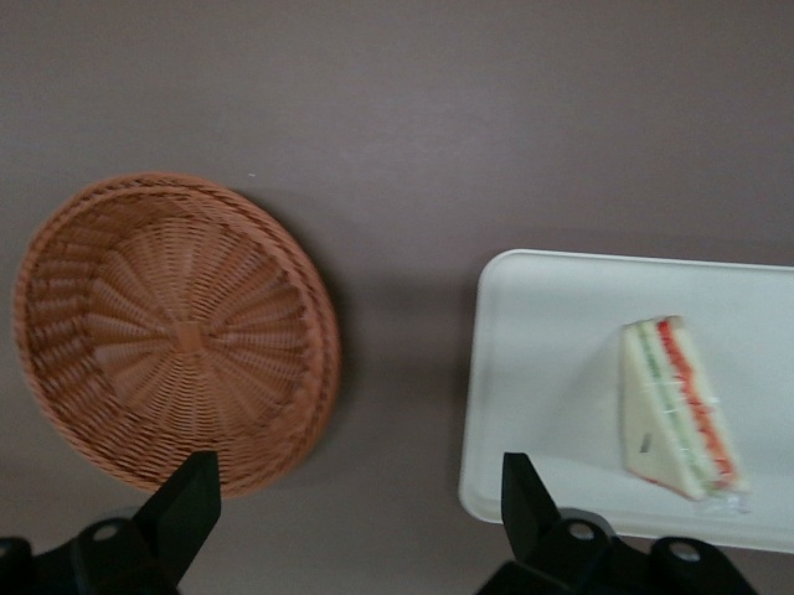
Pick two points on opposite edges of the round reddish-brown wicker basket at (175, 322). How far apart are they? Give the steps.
True span: about 28.7 cm
Edge pixels: (15, 318), (339, 347)
Span in the image = sqrt((339 - 15)^2 + (347 - 318)^2) = 325 px
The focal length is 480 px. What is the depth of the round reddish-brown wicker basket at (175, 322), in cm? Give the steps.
Depth = focal length * true span / span in the image = 480 * 28.7 / 325 = 42.4 cm
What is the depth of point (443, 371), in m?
0.449
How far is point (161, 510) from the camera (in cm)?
11.4
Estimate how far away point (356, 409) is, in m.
0.465
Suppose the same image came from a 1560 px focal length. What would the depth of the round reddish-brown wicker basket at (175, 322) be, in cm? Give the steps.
Depth = focal length * true span / span in the image = 1560 * 28.7 / 325 = 137.8 cm
